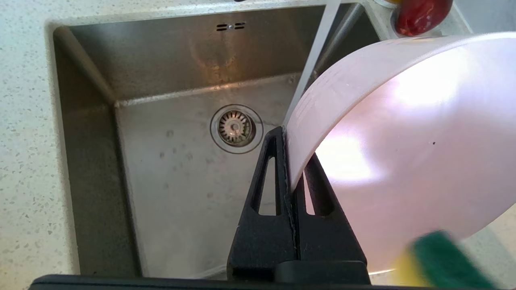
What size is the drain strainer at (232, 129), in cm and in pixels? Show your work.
Actual span ≈ 11.6 cm
Edge pixels: (210, 129), (263, 129)
Span in pixels = 263 - 210 = 53 px
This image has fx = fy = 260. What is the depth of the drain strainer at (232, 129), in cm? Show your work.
Distance = focal length * actual span / span in pixels = 260 * 11.6 / 53 = 56.9 cm
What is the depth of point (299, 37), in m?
0.525
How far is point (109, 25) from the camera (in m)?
0.378
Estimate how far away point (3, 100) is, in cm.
30.4
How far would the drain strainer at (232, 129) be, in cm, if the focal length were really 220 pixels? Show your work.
Distance = focal length * actual span / span in pixels = 220 * 11.6 / 53 = 48.2 cm
